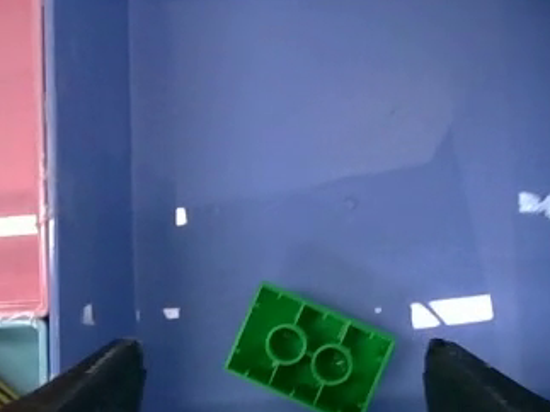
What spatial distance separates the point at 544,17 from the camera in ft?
0.790

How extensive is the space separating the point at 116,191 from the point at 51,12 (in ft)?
0.212

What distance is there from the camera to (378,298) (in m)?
0.234

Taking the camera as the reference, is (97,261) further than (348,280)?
No

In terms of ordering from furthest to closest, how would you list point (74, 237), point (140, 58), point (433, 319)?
point (140, 58) → point (433, 319) → point (74, 237)

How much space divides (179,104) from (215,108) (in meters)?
0.013

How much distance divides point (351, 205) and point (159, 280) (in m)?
0.074

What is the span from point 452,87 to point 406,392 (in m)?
0.109

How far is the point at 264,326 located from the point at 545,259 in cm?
10.0

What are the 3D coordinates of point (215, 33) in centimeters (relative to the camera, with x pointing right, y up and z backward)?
(-2.2, 6.3, -25.2)

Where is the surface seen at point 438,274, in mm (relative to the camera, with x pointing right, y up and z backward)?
(57, -24, -233)

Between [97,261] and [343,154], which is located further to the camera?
[343,154]

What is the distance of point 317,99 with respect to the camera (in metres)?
0.246

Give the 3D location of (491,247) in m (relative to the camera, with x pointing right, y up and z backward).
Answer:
(0.075, -0.015, -0.233)

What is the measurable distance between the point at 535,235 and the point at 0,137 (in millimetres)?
198

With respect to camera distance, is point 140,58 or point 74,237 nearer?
point 74,237

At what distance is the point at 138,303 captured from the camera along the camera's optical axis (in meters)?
0.242

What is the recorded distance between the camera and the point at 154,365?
239 mm

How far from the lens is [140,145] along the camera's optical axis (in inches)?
9.83

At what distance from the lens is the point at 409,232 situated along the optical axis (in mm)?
236

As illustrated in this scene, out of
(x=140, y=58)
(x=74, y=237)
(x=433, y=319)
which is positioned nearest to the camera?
(x=74, y=237)

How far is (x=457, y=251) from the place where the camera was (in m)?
0.234

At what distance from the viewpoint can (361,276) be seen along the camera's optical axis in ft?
0.774
